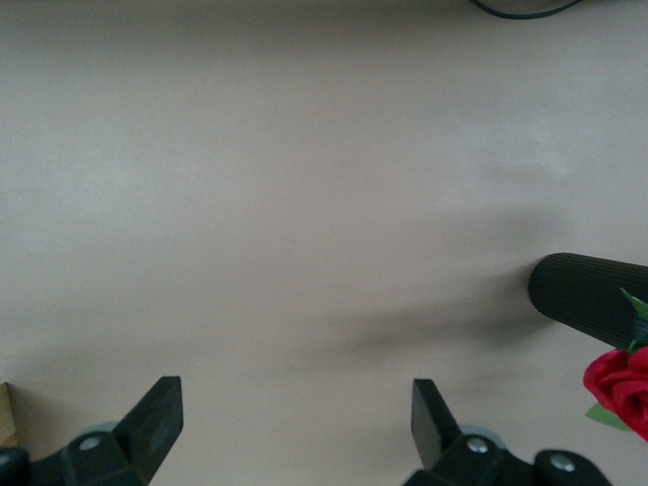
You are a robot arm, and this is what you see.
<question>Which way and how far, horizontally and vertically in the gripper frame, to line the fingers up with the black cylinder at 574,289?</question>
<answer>30.9 cm to the right / 2.8 cm down</answer>
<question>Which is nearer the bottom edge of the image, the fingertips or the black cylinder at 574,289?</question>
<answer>the fingertips</answer>
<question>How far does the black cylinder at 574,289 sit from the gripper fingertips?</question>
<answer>42.8 cm</answer>
